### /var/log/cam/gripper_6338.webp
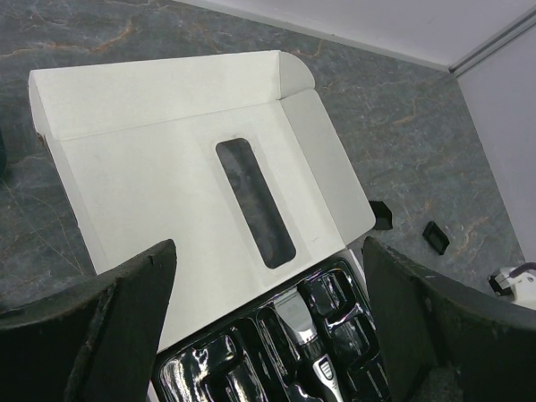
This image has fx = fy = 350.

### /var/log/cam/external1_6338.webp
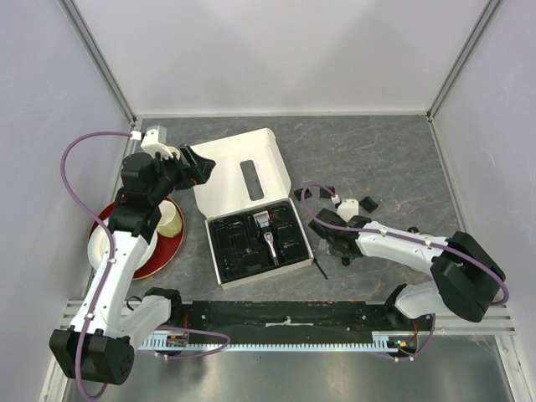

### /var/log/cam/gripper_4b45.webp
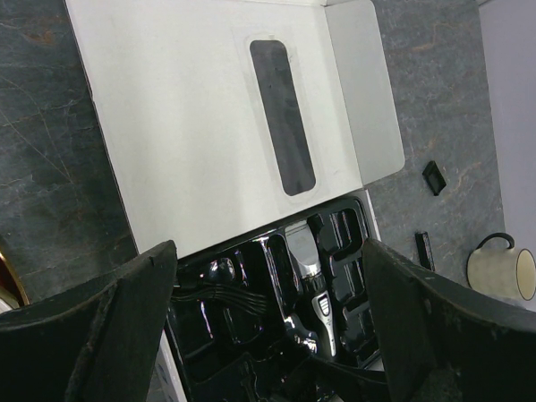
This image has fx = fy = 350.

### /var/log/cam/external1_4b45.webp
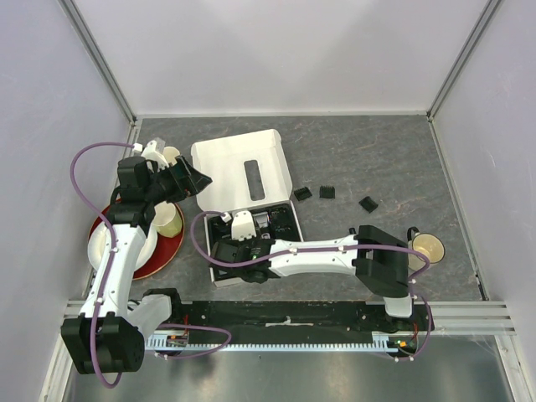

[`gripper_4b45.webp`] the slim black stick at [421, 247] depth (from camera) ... 22.2 inches.
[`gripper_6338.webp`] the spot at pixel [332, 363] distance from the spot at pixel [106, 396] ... 13.7 inches.
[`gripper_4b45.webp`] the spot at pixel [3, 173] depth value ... 10.5 inches.
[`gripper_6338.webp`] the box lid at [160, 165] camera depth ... 13.9 inches.
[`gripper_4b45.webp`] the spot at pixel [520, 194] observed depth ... 30.0 inches.
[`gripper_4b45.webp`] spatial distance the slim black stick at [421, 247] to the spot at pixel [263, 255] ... 13.3 inches.
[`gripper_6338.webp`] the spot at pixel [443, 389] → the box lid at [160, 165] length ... 12.6 inches.
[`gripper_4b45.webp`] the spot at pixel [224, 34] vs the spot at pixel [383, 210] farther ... The spot at pixel [383, 210].
